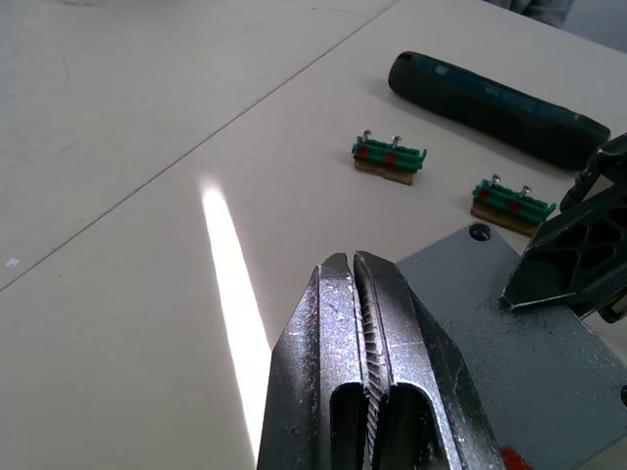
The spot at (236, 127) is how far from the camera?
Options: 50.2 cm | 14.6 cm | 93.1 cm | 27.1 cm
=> 27.1 cm
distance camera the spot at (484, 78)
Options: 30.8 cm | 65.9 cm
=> 30.8 cm
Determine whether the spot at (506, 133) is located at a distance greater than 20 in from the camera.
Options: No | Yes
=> No
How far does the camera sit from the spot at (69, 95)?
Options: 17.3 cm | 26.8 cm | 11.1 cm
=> 26.8 cm
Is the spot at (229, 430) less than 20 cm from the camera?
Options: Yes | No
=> Yes
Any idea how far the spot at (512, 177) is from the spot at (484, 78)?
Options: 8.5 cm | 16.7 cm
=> 8.5 cm
